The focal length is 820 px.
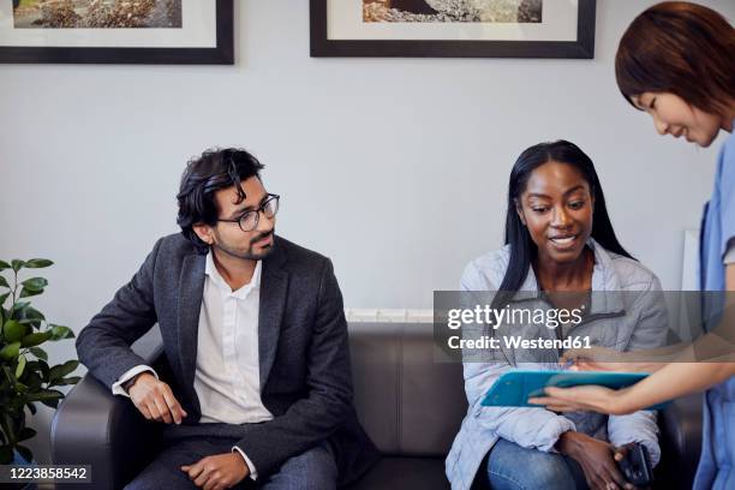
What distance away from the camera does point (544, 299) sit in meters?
2.15

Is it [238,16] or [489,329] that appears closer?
[489,329]

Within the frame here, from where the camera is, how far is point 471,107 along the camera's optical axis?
2639 millimetres

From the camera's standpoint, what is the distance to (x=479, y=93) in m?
2.63

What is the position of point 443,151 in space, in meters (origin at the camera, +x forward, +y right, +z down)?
(2.67, 0.25, -0.30)

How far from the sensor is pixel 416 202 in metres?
2.71

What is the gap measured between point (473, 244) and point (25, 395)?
4.76 ft

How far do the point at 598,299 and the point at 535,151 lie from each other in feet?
1.37

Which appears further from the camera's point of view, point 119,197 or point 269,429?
point 119,197

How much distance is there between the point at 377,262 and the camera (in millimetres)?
2754

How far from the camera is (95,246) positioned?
9.30 ft

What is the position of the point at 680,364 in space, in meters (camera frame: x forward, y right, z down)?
(1.25, 0.48, 0.18)

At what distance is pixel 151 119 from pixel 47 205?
483 mm

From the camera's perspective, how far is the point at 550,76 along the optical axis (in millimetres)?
2602

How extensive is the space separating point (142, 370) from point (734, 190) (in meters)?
1.48

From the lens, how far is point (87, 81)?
2.75 m

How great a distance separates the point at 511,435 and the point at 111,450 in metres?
0.97

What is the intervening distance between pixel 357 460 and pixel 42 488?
135cm

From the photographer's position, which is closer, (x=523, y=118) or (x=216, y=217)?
(x=216, y=217)

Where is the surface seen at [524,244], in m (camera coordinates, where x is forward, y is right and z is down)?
(2.17, 0.42, 0.00)

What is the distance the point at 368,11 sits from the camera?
8.51 ft
